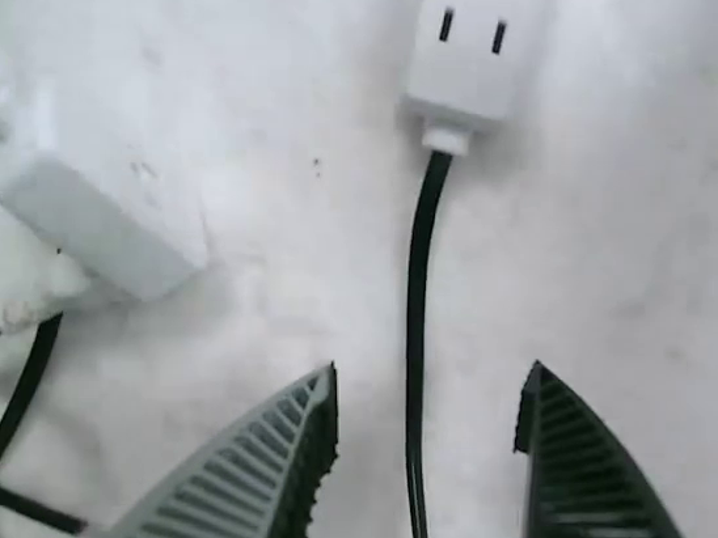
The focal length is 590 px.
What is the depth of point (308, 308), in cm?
16.5
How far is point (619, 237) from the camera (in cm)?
15.4
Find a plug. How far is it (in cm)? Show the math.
Pixel: (460, 77)
Opposite edges: (415, 46), (513, 61)
Apparent span = sqrt((513 - 415)^2 + (61 - 46)^2) = 99 px
Real span ≈ 2.3 cm
Distance from the camera = focal length * real span / apparent span = 590 * 2.3 / 99 = 13.7 cm
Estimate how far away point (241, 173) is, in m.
0.163
